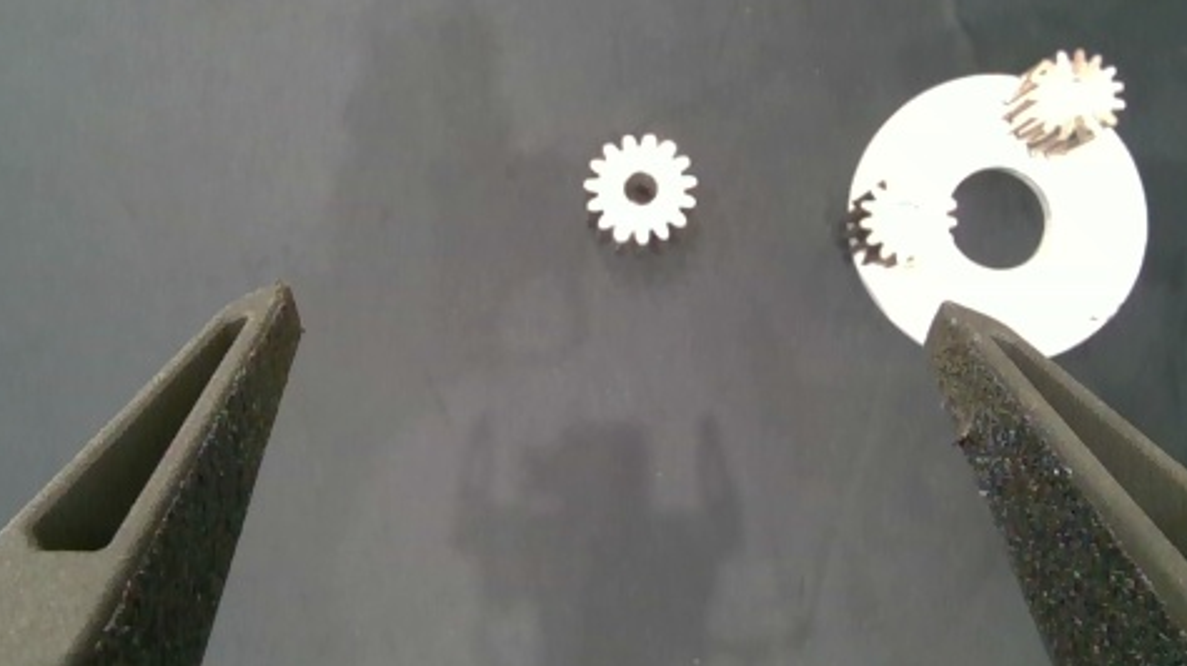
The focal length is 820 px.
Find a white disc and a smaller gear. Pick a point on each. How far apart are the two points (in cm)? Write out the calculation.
White disc: at (942, 141), depth ~ 39.5 cm
Smaller gear: at (637, 186), depth ~ 39.3 cm
Offset in the image plane ~ 15.2 cm
Depth offset = 39.5 - 39.3 = 0.2 cm
Straight-line distance = sqrt(offset in the image plane**2 + depth offset**2) = sqrt(15.2**2 + 0.2**2) = 15.2 cm
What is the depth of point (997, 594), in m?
0.385
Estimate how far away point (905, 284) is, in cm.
39.0
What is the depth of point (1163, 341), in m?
0.393
